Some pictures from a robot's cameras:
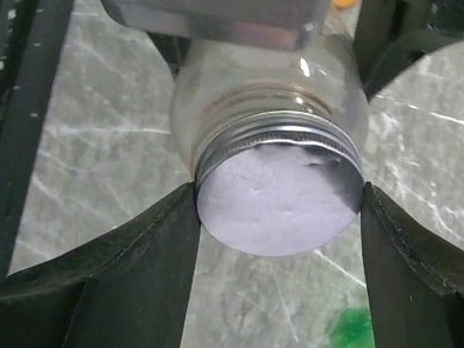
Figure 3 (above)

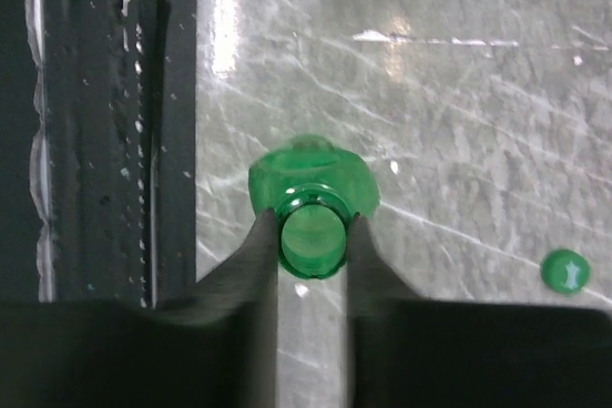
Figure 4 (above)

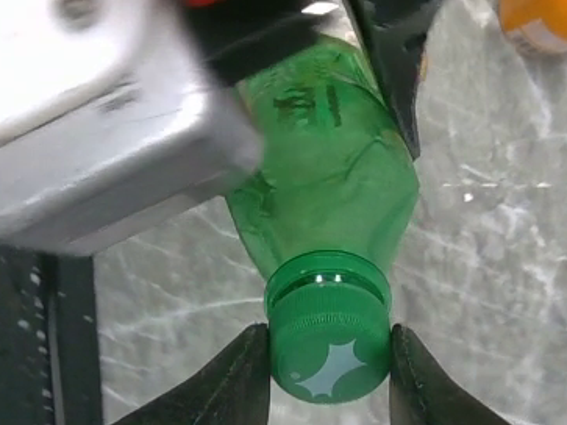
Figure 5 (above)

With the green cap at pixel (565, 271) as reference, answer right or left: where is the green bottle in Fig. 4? left
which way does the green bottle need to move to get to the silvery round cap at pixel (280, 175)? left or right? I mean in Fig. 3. left
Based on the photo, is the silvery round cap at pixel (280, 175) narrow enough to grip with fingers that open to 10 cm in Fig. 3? Yes
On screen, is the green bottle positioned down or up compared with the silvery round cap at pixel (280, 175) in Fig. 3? down
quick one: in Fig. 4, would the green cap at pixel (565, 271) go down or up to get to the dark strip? up
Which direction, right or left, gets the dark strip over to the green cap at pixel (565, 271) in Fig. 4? right
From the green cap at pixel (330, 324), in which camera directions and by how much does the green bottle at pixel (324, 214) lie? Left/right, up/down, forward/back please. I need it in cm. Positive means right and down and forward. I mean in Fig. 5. (-0.3, -2.7, 3.1)
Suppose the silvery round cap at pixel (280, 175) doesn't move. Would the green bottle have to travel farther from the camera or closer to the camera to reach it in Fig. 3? closer
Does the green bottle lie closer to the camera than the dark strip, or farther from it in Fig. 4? closer
